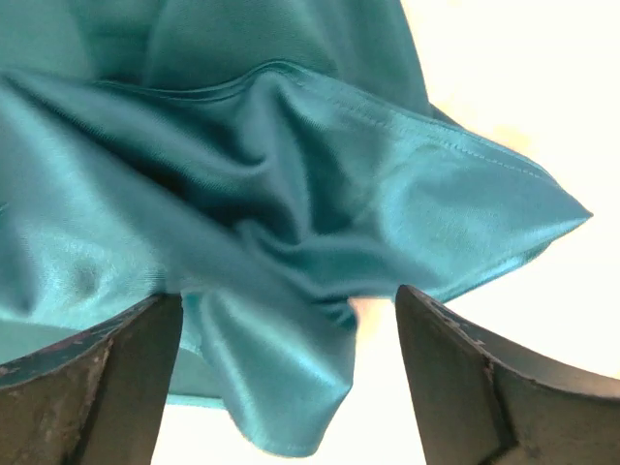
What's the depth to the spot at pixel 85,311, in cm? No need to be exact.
14cm
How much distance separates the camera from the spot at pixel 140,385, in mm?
107mm
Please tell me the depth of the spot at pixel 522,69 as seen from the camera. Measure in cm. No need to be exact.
17cm
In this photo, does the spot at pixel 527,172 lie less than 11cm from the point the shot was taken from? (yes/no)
no
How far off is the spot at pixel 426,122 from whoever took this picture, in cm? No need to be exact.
15cm
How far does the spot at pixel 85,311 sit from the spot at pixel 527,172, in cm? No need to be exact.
17cm
